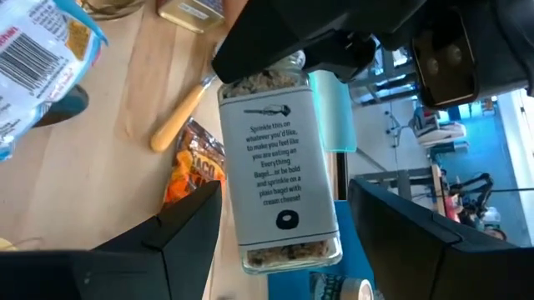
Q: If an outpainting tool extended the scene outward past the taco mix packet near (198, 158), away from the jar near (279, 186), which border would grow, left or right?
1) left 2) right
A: 1)
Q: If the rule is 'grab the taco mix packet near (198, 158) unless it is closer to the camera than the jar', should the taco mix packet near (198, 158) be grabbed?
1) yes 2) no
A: 1)
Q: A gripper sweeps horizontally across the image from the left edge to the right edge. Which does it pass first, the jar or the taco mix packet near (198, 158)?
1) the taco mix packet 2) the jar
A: 1)
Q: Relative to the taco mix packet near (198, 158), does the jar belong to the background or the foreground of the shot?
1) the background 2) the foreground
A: 2)
